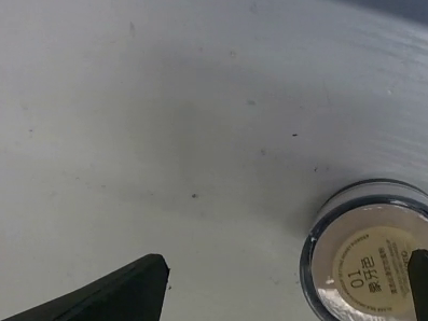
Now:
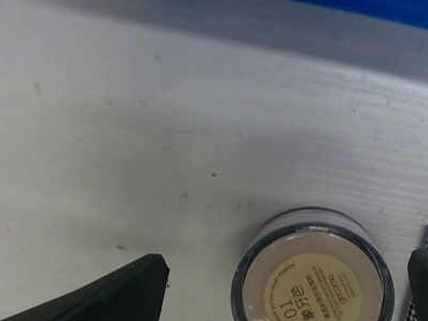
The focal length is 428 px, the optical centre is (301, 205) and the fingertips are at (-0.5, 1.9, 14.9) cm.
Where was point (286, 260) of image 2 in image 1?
[361, 231]
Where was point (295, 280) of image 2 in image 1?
[367, 251]
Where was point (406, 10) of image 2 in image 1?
out of view
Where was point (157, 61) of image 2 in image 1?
[253, 12]
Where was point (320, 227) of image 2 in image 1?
[399, 201]
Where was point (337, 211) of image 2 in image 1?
[416, 187]
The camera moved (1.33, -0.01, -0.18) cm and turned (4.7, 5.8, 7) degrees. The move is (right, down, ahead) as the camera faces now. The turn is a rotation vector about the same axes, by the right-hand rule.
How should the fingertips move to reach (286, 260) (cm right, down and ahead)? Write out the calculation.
Match in image 1: (361, 231)
Lens distortion: small
With the camera's turn undone = (361, 231) rotated by (-4.7, -5.8, -7) degrees = (323, 261)
Disparity in x = 323 - 286 = 37 px
Pixels from centre = 323 - 301 = 22 px
Depth = (focal length × move right - pixels from centre × move ahead) / disparity = (428 × 1.33 - 22 × (-0.18)) / 37 = (569.24 - (-3.96)) / 37 = 573.2 / 37 = 15.5 cm
Right of the camera = (x - centre x) × depth / focal length = (286 - 301) × 15.5 / 428 = -0.5 cm
Down from the camera = (y - centre y) × depth / focal length = (260 - 205) × 15.5 / 428 = 2.0 cm
Offset = (right, down, depth) - fingertips = (-0.5, 2.0, 15.5) - (-0.5, 1.9, 14.9) = (0.0, 0.1, 0.6) cm
Between the fingers? yes
